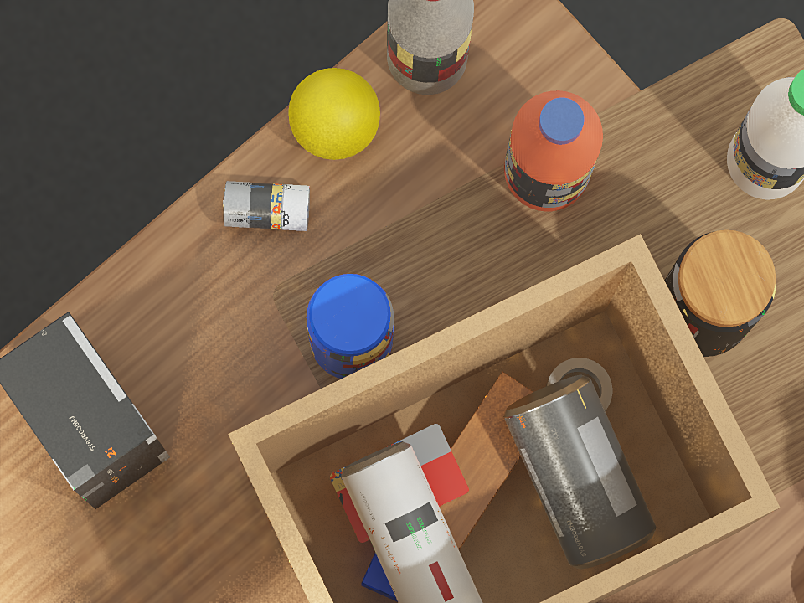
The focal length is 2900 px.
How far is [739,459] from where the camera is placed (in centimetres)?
188.3

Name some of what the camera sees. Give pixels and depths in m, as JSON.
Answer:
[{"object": "bottle", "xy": [553, 150], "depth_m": 1.989}, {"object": "battery", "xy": [266, 206], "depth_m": 2.096}]

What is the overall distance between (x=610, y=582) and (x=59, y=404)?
1.275 feet

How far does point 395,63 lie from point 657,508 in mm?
373

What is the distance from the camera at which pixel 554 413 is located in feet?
6.52

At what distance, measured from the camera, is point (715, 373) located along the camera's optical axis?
2.11 metres

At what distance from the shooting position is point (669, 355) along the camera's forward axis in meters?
1.93

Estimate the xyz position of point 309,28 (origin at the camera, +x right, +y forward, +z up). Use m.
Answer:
(-0.100, 3.125, 0.294)

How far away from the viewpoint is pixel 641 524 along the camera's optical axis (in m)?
2.00

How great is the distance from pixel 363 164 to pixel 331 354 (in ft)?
0.63

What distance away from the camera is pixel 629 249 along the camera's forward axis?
190.3cm

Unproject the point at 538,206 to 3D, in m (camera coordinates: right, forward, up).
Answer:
(0.100, 2.114, 0.069)

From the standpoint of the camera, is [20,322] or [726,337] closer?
[726,337]

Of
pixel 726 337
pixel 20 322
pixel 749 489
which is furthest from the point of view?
pixel 20 322

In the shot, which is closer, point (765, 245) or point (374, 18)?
point (765, 245)

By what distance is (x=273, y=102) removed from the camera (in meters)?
3.11

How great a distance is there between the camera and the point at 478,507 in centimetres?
204.1

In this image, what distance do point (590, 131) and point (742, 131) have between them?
0.12 metres
